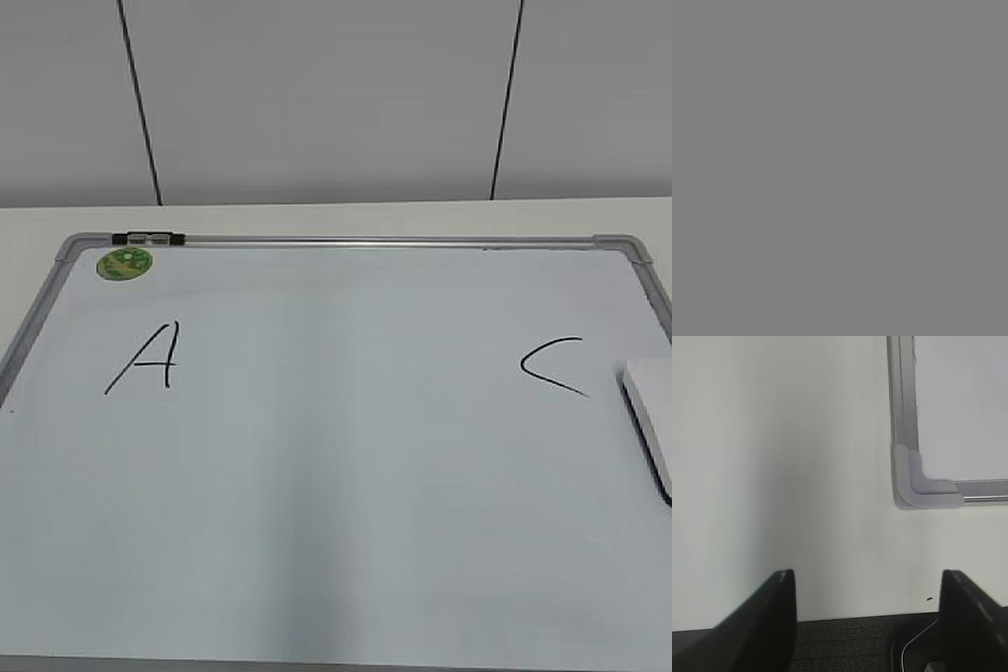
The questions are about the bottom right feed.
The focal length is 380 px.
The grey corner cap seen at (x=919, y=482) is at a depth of 284mm.
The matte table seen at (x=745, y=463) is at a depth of 304mm.
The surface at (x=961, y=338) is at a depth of 299mm.
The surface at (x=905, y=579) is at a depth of 279mm.
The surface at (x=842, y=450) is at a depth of 298mm.
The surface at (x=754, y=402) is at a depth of 310mm.
